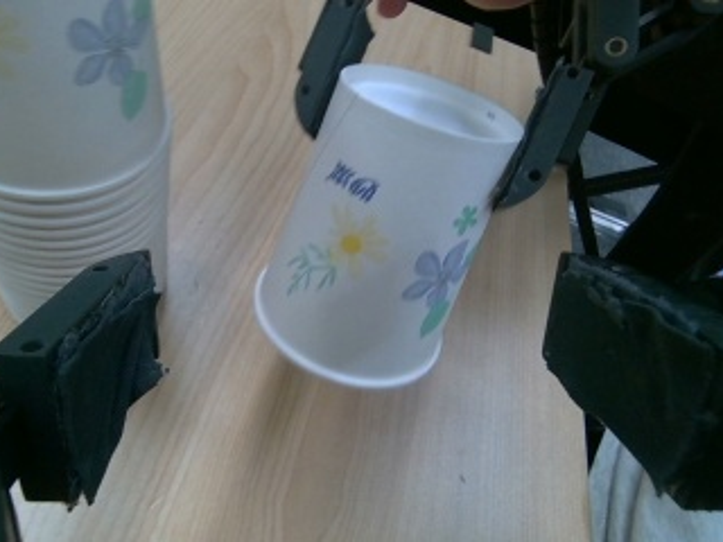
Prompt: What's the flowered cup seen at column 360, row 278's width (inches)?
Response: about 2.1 inches

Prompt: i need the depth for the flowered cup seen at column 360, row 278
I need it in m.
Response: about 0.139 metres

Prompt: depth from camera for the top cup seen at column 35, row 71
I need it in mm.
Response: about 112 millimetres

